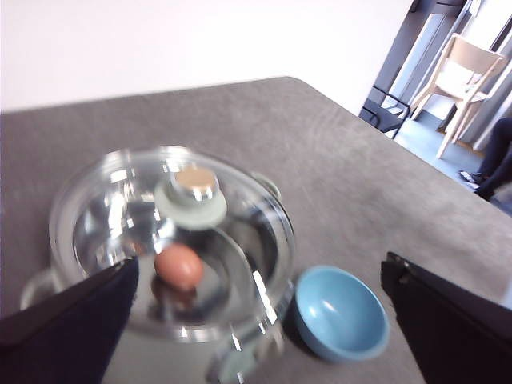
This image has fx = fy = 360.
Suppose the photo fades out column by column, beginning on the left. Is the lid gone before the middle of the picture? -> Yes.
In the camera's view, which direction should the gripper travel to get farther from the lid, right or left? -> Right.
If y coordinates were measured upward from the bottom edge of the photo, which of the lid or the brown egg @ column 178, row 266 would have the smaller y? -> The brown egg.
